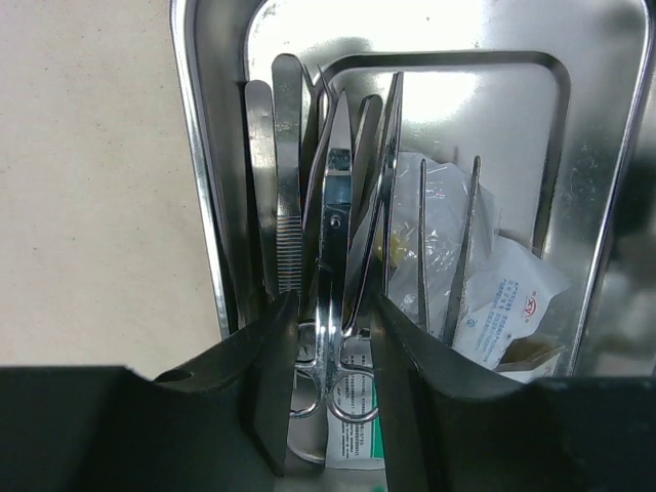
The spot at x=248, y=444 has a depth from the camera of 6.6 centimetres.
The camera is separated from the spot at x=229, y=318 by 13.3 centimetres.
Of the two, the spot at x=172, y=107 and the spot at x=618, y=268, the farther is the spot at x=618, y=268.
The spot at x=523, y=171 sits 15.8 centimetres from the camera.
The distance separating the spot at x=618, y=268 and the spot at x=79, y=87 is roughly 22.8 centimetres.
